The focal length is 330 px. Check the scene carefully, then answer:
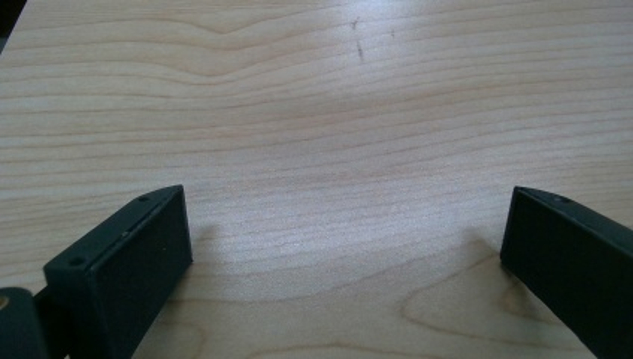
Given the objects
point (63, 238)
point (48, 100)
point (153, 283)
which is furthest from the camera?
point (48, 100)

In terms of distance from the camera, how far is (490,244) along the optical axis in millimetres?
102

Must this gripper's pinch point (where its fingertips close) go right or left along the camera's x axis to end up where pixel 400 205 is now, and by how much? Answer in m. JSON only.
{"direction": "right", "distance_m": 0.018}

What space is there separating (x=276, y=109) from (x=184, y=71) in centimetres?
4.4

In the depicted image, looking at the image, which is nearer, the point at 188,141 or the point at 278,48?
the point at 188,141

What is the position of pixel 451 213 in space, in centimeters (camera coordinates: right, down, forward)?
(4.4, 1.1, 10.6)

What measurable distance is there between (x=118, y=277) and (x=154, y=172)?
5.9 centimetres

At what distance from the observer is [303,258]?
0.100 m

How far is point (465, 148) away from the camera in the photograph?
0.117 metres

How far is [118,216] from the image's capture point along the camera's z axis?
0.071 meters

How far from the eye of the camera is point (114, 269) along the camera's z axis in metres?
0.061

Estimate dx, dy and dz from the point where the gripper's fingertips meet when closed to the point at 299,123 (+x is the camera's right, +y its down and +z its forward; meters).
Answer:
(-0.016, -0.029, 0.009)

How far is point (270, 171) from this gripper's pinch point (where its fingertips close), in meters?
0.028

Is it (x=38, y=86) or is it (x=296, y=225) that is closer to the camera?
(x=296, y=225)

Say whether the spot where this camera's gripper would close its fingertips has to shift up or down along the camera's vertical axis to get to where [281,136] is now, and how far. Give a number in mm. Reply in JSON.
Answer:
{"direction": "up", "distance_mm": 23}

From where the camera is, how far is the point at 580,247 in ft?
0.213

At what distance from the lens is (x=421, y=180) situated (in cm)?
11.2

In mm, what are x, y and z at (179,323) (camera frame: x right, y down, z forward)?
(-39, 41, 92)

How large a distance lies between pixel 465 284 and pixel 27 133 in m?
0.163

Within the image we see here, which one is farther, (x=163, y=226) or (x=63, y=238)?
(x=63, y=238)

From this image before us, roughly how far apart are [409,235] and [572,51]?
0.372 feet

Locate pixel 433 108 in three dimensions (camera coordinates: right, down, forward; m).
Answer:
(0.045, -0.028, 0.125)

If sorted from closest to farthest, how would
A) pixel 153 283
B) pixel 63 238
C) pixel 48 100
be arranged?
pixel 153 283 → pixel 63 238 → pixel 48 100

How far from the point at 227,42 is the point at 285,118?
0.049m

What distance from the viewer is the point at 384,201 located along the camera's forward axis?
0.356 feet

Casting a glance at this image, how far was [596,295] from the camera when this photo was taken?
6.2cm

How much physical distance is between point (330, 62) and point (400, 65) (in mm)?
29
